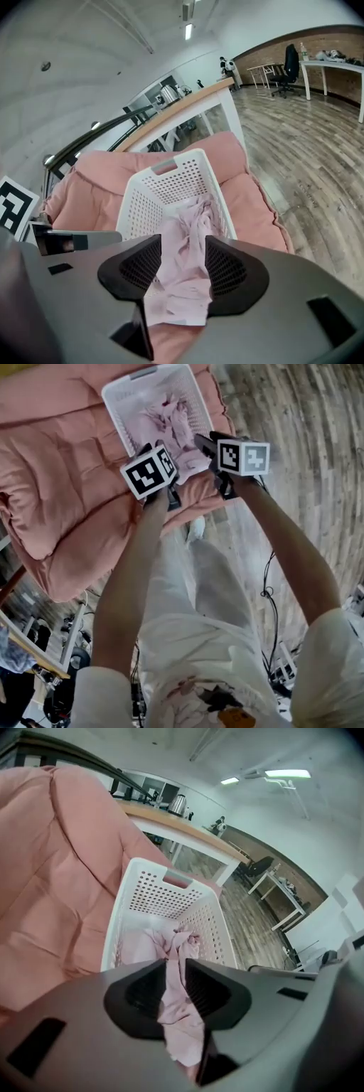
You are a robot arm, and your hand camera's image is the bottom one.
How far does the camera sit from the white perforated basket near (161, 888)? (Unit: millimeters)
287 millimeters.
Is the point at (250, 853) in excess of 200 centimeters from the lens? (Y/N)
Y.
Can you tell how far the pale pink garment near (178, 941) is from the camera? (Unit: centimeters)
27.0 centimeters.
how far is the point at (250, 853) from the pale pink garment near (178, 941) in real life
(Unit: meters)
4.206 meters.
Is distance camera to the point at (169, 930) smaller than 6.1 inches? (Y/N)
N.
